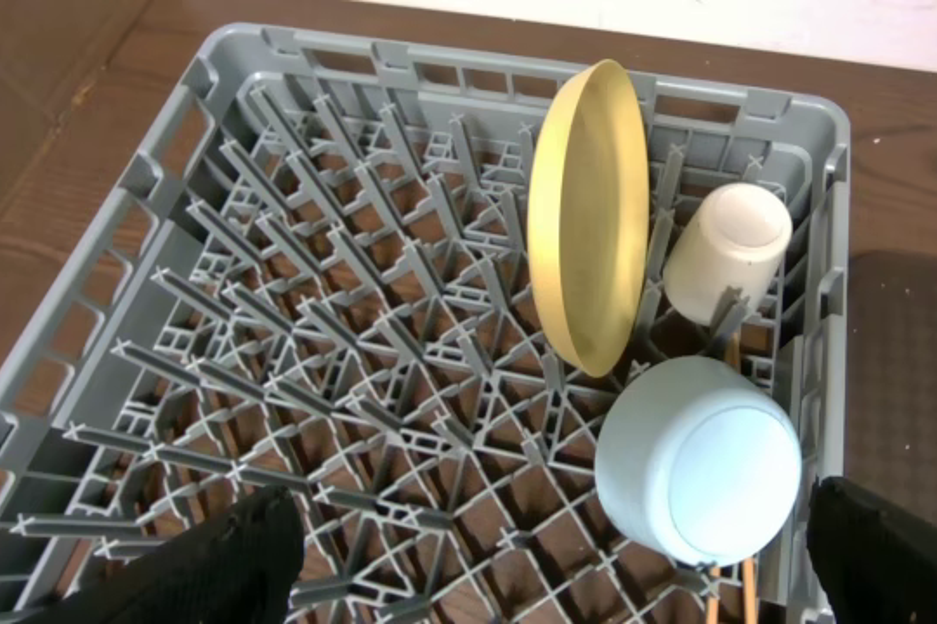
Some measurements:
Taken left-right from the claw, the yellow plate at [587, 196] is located 26 mm right.
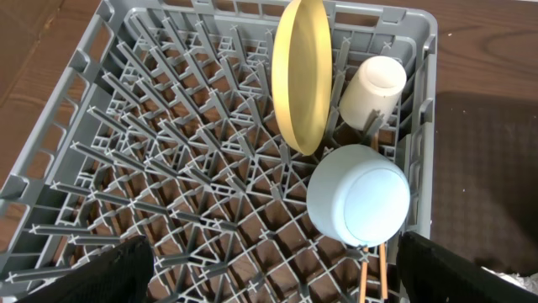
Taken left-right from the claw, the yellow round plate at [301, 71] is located 38 mm right.
